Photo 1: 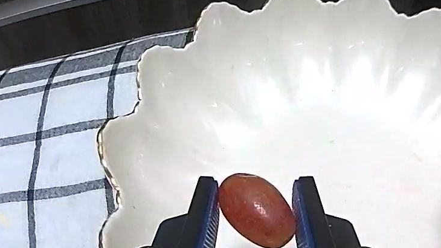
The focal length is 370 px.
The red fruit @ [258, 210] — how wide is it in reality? About 0.8 in.
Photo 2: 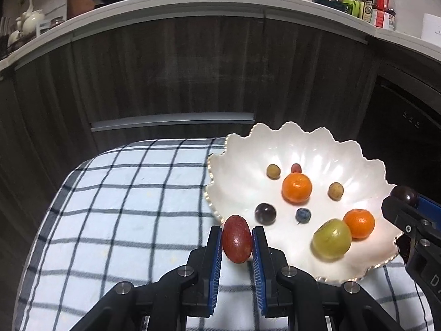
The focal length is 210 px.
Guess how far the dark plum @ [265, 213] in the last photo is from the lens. About 10.3 in.
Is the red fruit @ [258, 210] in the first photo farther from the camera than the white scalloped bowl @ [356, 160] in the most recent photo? Nope.
